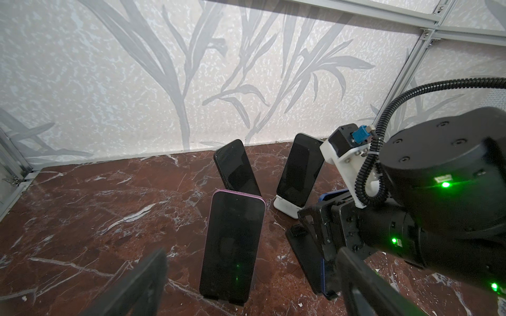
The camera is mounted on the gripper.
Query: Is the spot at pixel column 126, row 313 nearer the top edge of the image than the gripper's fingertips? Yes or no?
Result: No
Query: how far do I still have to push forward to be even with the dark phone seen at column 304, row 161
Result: About 26.6 centimeters
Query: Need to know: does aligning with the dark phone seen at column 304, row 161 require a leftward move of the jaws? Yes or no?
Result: No
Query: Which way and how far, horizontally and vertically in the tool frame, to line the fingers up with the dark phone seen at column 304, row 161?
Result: Right 11.1 centimeters; down 8.9 centimeters
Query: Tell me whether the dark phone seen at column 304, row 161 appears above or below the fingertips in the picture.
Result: Above
